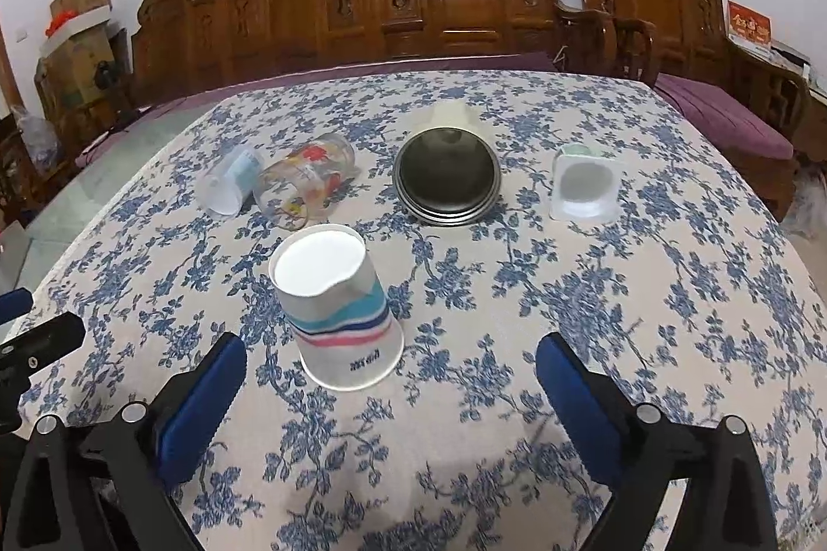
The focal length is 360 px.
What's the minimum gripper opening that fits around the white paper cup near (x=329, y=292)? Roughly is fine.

5 centimeters

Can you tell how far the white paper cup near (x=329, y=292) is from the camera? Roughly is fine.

17 centimeters

